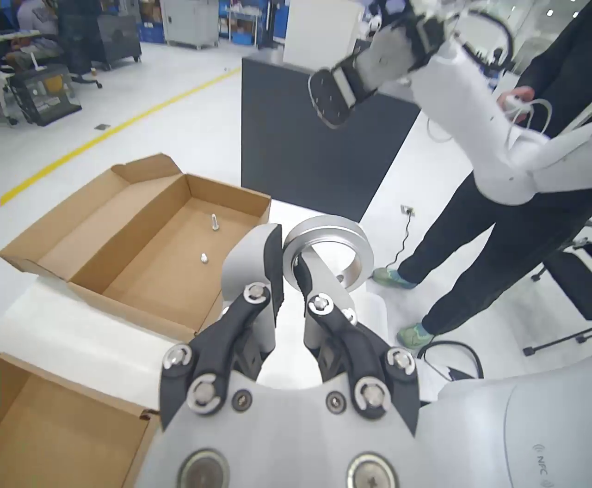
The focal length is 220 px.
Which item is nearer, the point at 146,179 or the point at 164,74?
the point at 146,179

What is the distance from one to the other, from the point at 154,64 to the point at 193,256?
4.691 m

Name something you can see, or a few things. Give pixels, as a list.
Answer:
- large silver metal ring [323,225]

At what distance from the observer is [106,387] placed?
0.288 meters

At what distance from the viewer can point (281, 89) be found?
35.22 inches

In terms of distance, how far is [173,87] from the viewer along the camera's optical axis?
2923 mm

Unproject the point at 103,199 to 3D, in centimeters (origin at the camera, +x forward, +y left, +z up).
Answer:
(52.3, 45.4, 11.6)

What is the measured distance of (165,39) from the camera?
4.413 m

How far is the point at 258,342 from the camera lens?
0.293 ft

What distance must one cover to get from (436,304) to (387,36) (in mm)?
1128

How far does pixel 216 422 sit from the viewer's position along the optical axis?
0.179 ft

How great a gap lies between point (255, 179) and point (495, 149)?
1085 millimetres

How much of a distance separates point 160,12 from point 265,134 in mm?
6040

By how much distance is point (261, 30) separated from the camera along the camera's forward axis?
16.221ft

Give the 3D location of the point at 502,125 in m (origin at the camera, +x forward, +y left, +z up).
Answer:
(0.336, -0.355, 0.202)

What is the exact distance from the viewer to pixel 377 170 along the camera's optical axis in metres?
1.053

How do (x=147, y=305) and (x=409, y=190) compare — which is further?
(x=409, y=190)

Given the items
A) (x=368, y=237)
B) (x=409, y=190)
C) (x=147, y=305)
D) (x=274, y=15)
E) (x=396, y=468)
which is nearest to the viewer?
(x=396, y=468)
